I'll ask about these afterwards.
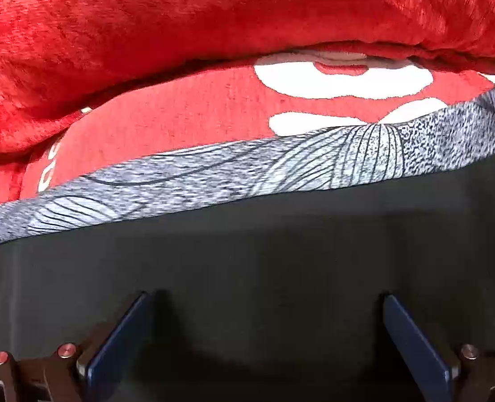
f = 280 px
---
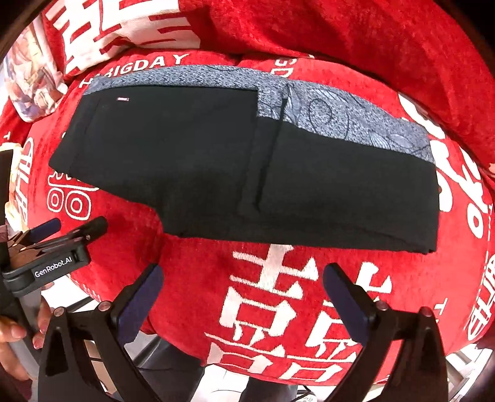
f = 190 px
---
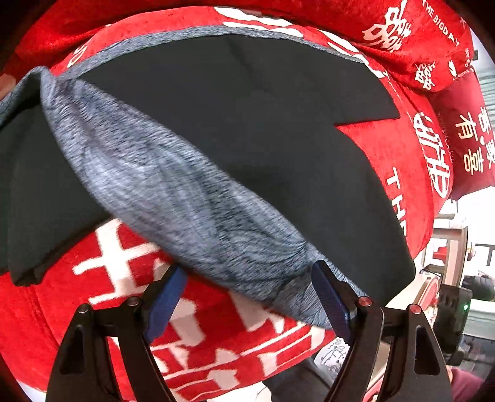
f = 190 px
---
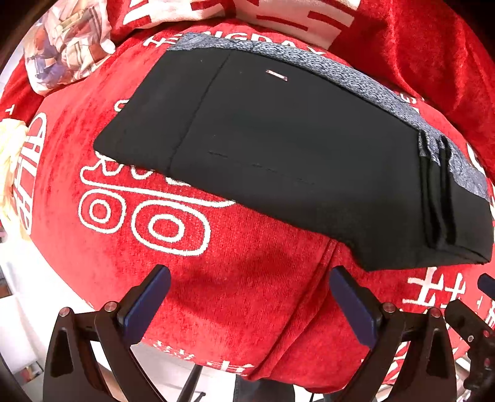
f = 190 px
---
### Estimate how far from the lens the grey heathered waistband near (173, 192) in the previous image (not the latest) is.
10.3 cm.

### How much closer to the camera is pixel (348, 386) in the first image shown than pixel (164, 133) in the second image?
10.4 cm.

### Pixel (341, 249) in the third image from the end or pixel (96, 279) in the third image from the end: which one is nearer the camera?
Pixel (341, 249) in the third image from the end.

